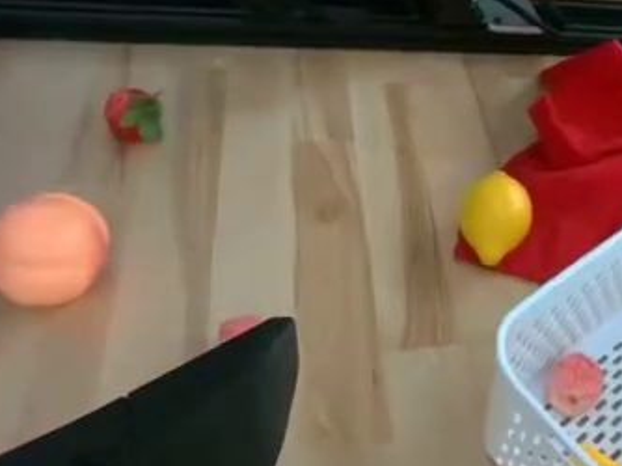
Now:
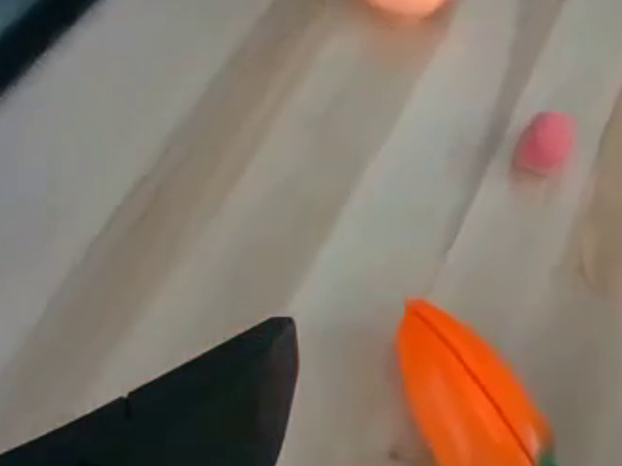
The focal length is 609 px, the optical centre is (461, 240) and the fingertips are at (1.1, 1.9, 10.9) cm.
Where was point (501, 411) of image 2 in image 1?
out of view
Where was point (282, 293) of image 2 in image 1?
out of view
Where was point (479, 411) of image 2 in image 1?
out of view
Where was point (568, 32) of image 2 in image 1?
[230, 236]
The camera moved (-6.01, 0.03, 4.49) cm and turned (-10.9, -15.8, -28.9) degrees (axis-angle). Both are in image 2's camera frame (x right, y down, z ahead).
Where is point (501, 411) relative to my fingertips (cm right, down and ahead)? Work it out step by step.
Match in image 1: out of view, so can't triangulate
Depth ≈ 19.3 cm
Right of the camera = (x − centre x) × depth ÷ focal length = (501 − 461) × 19.3 ÷ 609 = 1.3 cm
Down from the camera = (y − centre y) × depth ÷ focal length = (411 − 240) × 19.3 ÷ 609 = 5.4 cm
Offset = (right, down, depth) − fingertips = (1.3, 5.4, 19.3) − (1.1, 1.9, 10.9) = (0.2, 3.5, 8.4) cm
Would the fingertips close on that exact spot? no
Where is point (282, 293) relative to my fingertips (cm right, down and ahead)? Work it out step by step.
Match in image 1: out of view, so can't triangulate
Depth ≈ 22.9 cm
Right of the camera = (x − centre x) × depth ÷ focal length = (282 − 461) × 22.9 ÷ 609 = -6.7 cm
Down from the camera = (y − centre y) × depth ÷ focal length = (293 − 240) × 22.9 ÷ 609 = 2.0 cm
Offset = (right, down, depth) − fingertips = (-6.7, 2.0, 22.9) − (1.1, 1.9, 10.9) = (-7.8, 0.1, 12.0) cm
Would the fingertips close on that exact spot? no
